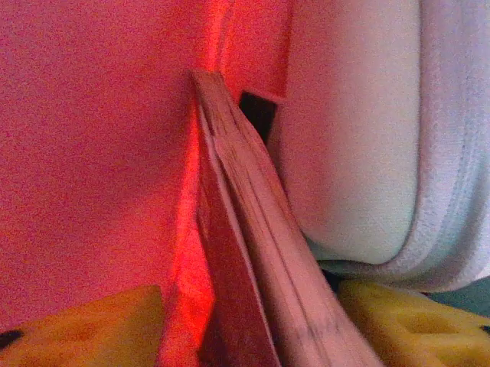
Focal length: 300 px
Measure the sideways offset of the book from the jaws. 10 millimeters right.
